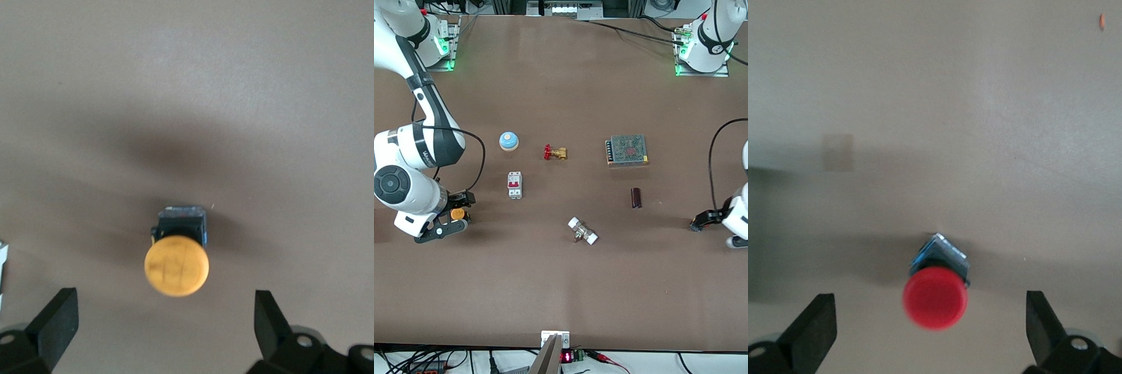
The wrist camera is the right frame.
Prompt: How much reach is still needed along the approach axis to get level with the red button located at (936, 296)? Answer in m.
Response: ~0.024 meters.

